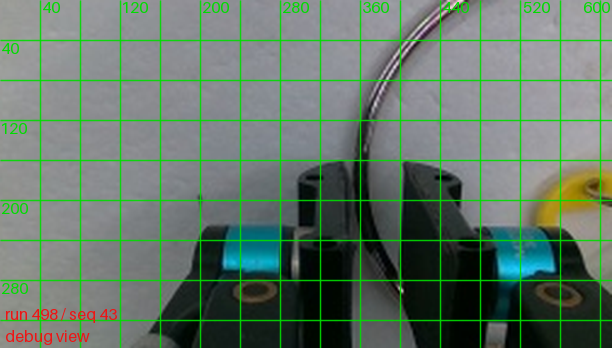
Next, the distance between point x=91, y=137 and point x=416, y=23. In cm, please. About 7.0 cm.
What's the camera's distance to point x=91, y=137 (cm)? About 11.1 cm.
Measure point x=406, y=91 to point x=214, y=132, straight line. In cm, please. About 4.0 cm.
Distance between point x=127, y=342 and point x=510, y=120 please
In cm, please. About 9.7 cm.
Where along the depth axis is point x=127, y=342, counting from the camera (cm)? About 12.2 cm.
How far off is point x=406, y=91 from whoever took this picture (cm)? About 10.5 cm.
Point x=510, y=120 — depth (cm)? About 10.5 cm.
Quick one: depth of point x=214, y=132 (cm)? About 10.9 cm.
